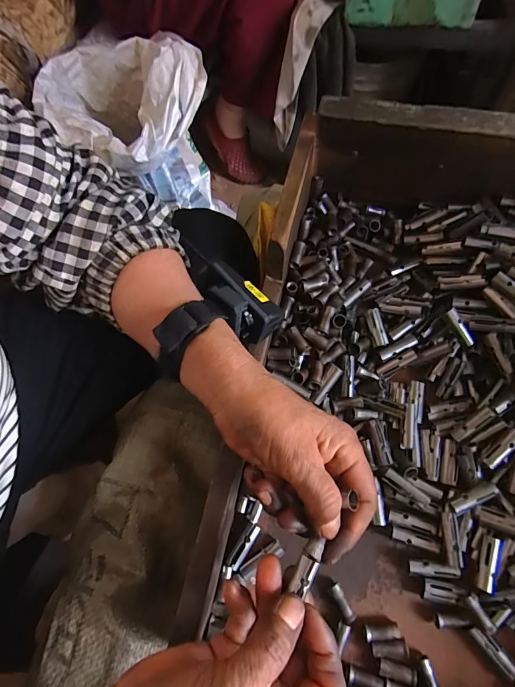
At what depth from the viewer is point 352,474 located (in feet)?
0.750

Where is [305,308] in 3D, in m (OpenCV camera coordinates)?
(0.044, -0.032, 0.337)

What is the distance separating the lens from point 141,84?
0.729 meters

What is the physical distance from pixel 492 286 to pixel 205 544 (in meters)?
0.309

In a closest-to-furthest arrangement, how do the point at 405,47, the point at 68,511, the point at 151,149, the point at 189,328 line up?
the point at 189,328, the point at 68,511, the point at 151,149, the point at 405,47

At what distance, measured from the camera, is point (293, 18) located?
652mm

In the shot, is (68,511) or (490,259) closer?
(490,259)

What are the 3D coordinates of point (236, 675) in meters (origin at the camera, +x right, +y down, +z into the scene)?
(-0.010, 0.156, 0.175)

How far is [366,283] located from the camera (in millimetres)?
352

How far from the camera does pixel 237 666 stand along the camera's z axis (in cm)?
17.9

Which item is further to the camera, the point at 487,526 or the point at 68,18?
the point at 68,18

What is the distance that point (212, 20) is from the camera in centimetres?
74.4

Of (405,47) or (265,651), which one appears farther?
(405,47)

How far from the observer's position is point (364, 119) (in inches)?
12.47

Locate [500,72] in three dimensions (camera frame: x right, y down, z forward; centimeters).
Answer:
(44.1, -49.1, 67.5)

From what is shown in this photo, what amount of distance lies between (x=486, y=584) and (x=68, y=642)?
12.40 inches

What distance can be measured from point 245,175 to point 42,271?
0.859 meters

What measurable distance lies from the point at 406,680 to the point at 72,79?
0.996m

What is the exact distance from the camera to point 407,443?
30.6cm

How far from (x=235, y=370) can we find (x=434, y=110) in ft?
0.896

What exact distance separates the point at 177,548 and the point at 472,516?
242mm

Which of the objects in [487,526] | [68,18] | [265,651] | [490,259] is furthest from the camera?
[68,18]

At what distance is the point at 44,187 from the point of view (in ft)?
0.850
